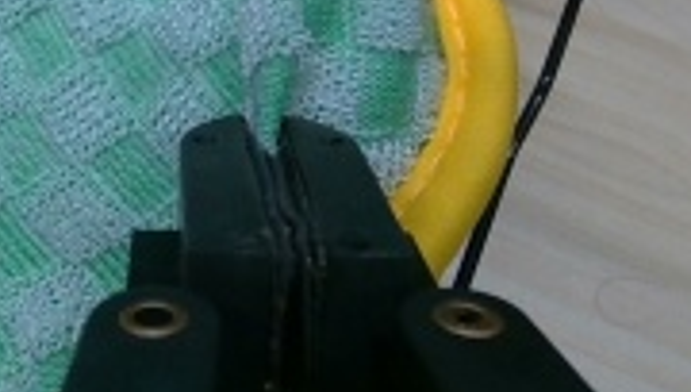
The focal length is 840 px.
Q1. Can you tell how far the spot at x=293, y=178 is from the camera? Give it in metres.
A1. Depth: 0.094m.

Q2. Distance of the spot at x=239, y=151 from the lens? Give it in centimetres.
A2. Around 9.6cm.

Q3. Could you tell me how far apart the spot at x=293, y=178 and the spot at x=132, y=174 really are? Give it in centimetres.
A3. Approximately 3.1cm.

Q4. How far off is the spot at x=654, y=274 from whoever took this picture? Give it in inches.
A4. I'd say 9.7in.

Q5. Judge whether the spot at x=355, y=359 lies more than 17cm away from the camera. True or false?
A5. false

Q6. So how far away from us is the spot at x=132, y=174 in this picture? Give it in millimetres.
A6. That's 114mm.

